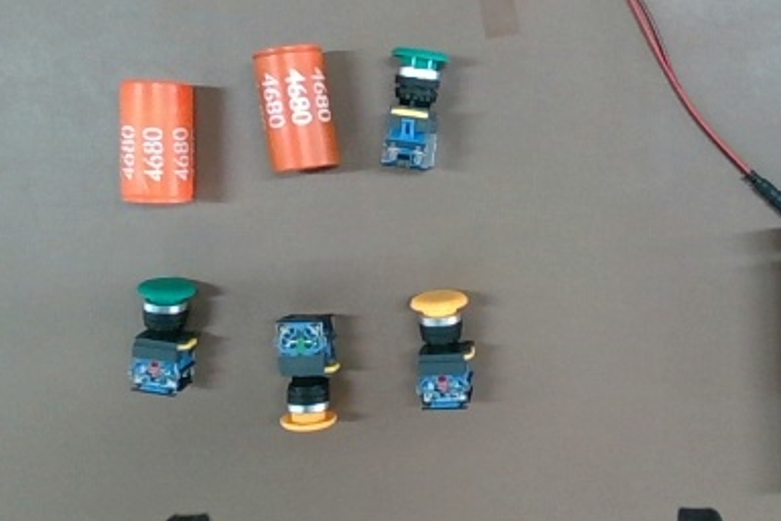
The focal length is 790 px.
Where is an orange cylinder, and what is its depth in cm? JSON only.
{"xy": [301, 142], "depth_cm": 51.4}
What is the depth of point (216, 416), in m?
0.580
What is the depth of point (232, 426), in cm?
58.0
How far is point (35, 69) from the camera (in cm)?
56.0
